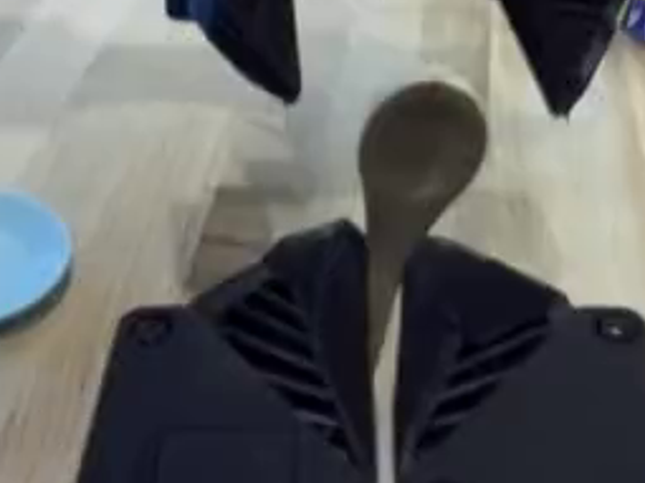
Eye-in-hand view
**Question:** The spot at pixel (565, 130) and the spoon at (411, 193): which of them is farther from the lens?
a: the spot at pixel (565, 130)
b: the spoon at (411, 193)
**Answer:** a

**Question:** How far into the scene is the spot at pixel (517, 292), counting from the camera?
a: 0.155 meters
b: 0.079 meters
**Answer:** a

**Question:** Find the real distance, not the image one, between the spoon at (411, 193) and the spot at pixel (34, 355).
a: 0.466 meters
b: 0.241 meters
c: 1.733 meters
d: 0.898 meters
**Answer:** b

**Question:** Is the spot at pixel (115, 115) more than 1.2 meters from where the picture was taken?
a: Yes
b: No
**Answer:** b

